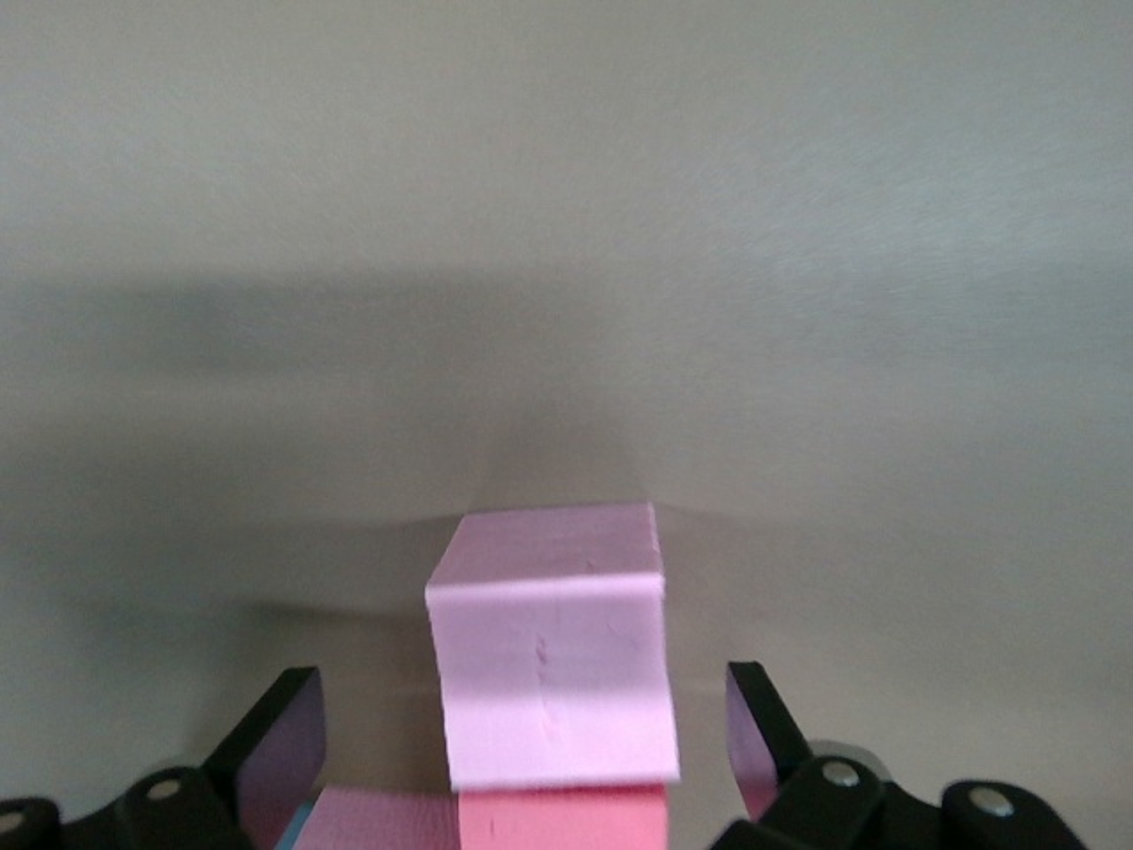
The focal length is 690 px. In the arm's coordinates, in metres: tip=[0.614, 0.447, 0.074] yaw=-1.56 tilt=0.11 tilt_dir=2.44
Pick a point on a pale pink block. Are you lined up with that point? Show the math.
Pale pink block: pixel (551, 656)
Spot straight below the gripper: (533, 642)
Offset right in the picture ~ 0.005 m
Offset up in the picture ~ -0.004 m
Picture right, in the arm's axes = (cos(yaw), sin(yaw)) = (cos(-1.56), sin(-1.56)) = (0.011, -1.000)
Picture up, in the arm's axes = (-sin(yaw), cos(yaw)) = (1.000, 0.011)
Move = offset right * picture right + offset up * picture up = 0.005 * (0.011, -1.000) + (-0.004) * (1.000, 0.011) = (-0.004, -0.005) m
New position = tip + move = (0.614, 0.447) + (-0.004, -0.005) = (0.610, 0.442) m
Distance to move = sqrt((-0.004)**2 + (-0.005)**2) = 0.006 m
Lined up (within 0.02 m)? 0.006 < 0.02, so yes
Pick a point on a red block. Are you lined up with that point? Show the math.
Red block: pixel (562, 817)
Spot straight below the gripper: (533, 642)
Offset right in the picture ~ 0.006 m
Offset up in the picture ~ -0.053 m
Picture right, in the arm's axes = (cos(yaw), sin(yaw)) = (cos(-1.56), sin(-1.56)) = (0.011, -1.000)
Picture up, in the arm's axes = (-sin(yaw), cos(yaw)) = (1.000, 0.011)
Move = offset right * picture right + offset up * picture up = 0.006 * (0.011, -1.000) + (-0.053) * (1.000, 0.011) = (-0.053, -0.007) m
New position = tip + move = (0.614, 0.447) + (-0.053, -0.007) = (0.561, 0.440) m
Distance to move = sqrt((-0.053)**2 + (-0.007)**2) = 0.053 m
Lined up (within 0.02 m)? 0.053 >= 0.02, so no
